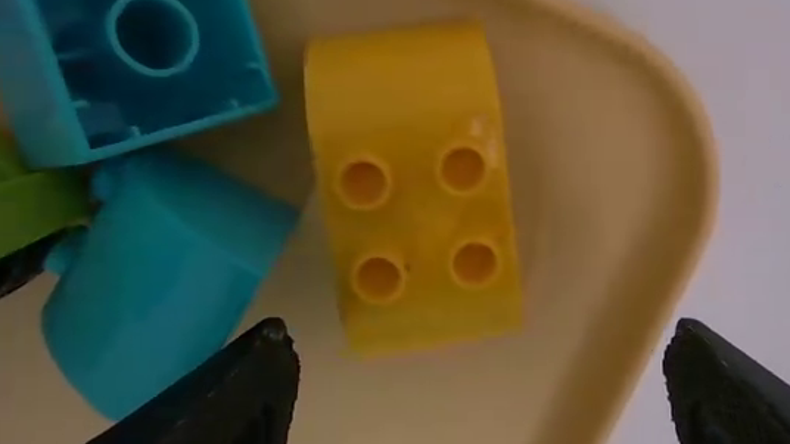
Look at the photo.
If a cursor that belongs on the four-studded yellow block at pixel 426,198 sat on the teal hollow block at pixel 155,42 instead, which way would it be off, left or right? Left
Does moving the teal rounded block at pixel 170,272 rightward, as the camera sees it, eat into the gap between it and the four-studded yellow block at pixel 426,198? Yes
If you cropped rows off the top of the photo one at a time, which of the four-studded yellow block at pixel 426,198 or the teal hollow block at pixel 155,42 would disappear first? The teal hollow block
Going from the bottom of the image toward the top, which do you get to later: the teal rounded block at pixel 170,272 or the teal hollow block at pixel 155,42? The teal hollow block
